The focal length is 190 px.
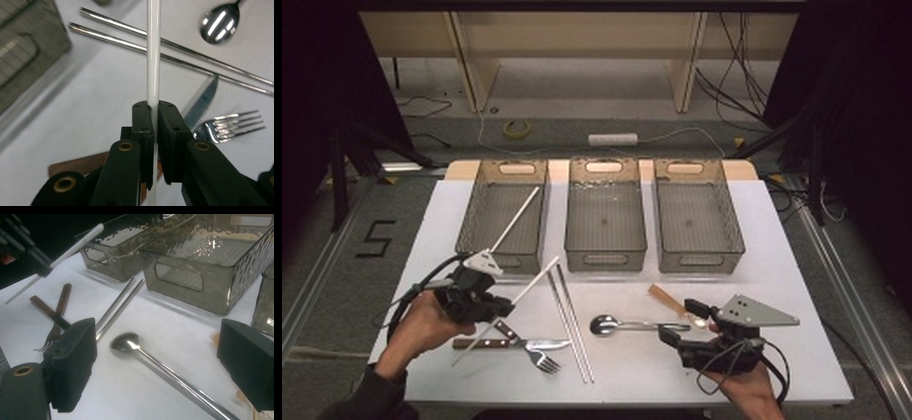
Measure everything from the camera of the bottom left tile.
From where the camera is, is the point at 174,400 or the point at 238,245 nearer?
the point at 174,400

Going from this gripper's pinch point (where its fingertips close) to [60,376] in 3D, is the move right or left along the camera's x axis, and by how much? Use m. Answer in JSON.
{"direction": "left", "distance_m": 0.037}

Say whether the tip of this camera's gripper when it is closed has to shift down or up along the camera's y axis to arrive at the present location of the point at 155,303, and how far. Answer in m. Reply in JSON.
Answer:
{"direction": "up", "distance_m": 0.029}

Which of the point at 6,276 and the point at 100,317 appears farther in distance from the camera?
the point at 6,276

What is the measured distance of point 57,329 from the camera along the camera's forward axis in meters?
0.306

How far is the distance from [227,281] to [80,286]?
298 millimetres

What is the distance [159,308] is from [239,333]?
0.722 feet

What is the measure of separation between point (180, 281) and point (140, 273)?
0.129 m

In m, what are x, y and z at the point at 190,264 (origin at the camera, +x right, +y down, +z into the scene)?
(0.069, -0.068, 0.238)

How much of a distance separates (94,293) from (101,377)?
195 millimetres

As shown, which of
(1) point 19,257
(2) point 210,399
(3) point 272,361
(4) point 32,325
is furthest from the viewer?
(4) point 32,325

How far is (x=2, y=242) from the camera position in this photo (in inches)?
9.86

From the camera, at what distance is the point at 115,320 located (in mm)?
298

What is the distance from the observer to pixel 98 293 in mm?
370

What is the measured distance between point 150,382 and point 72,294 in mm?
264

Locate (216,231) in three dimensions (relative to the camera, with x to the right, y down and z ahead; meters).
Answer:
(0.191, -0.205, 0.442)

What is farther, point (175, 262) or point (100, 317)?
point (100, 317)

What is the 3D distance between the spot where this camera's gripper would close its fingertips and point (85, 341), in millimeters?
46

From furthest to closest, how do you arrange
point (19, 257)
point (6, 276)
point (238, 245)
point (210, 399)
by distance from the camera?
point (6, 276) > point (238, 245) > point (19, 257) > point (210, 399)

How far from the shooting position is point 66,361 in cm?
6.4

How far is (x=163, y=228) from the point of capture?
1.305 ft

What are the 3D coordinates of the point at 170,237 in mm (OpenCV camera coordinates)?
(63, -148, 345)

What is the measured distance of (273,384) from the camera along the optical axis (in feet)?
0.218

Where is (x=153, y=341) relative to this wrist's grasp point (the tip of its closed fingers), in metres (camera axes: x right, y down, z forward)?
(0.012, 0.026, 0.137)

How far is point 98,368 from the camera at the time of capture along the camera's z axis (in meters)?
0.235

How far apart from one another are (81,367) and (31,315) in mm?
333

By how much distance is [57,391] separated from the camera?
2.63 inches
